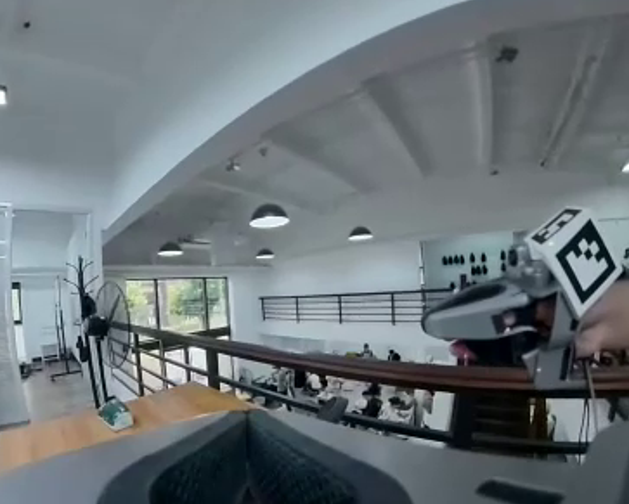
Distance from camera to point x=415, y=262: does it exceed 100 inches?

Yes.

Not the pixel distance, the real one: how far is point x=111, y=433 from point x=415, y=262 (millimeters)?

About 6152 millimeters apart.

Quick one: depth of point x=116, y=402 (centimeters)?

It's roughly 74.6 centimeters from the lens.

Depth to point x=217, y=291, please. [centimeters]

That's 723.8 centimeters.

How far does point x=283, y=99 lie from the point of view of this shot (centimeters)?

119.2 centimeters or so.

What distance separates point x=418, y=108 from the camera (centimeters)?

About 317.7 centimeters from the camera.

